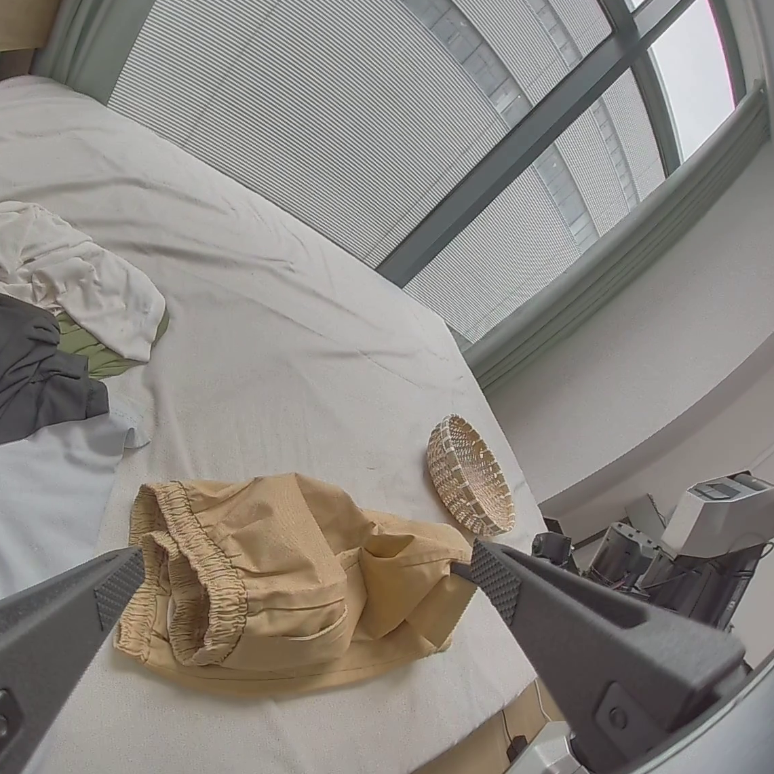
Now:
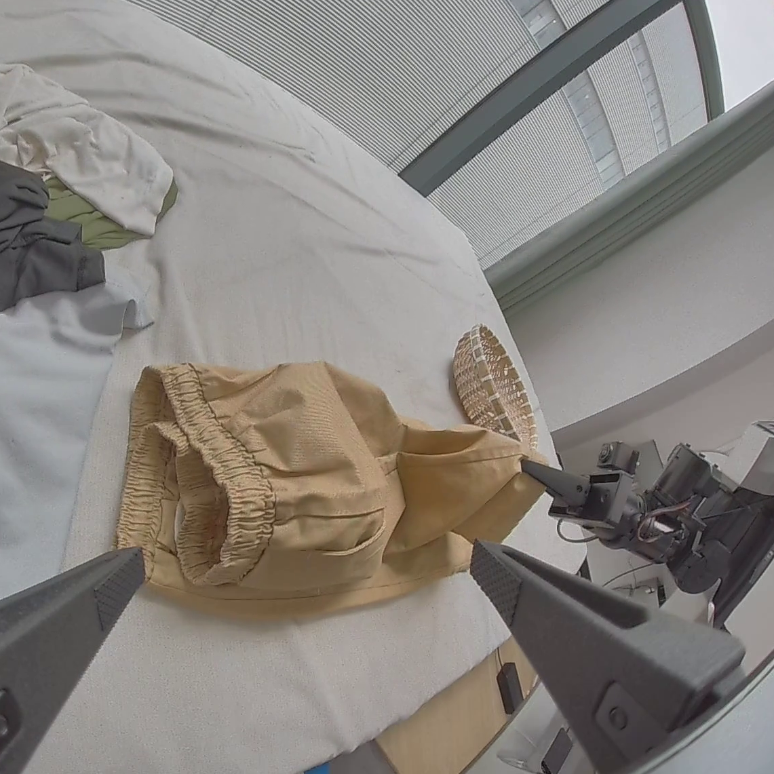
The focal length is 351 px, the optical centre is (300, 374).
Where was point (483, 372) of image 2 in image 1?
[453, 462]
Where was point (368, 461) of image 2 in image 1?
[328, 560]
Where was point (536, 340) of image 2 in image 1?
[521, 411]
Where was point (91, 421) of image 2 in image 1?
[98, 529]
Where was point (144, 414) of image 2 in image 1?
[141, 523]
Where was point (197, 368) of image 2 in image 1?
[185, 486]
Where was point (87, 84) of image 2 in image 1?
[90, 213]
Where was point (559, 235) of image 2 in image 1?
[532, 310]
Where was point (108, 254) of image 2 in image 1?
[110, 383]
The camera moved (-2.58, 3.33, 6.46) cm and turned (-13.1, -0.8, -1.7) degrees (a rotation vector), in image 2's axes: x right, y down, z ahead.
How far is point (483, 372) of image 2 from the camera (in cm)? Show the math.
In image 1: (453, 462)
Lens distortion: too large to triangulate
Estimated depth ≈ 56.3 cm
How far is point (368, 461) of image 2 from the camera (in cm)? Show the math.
In image 1: (328, 560)
Lens distortion: too large to triangulate
Estimated depth ≈ 26.2 cm
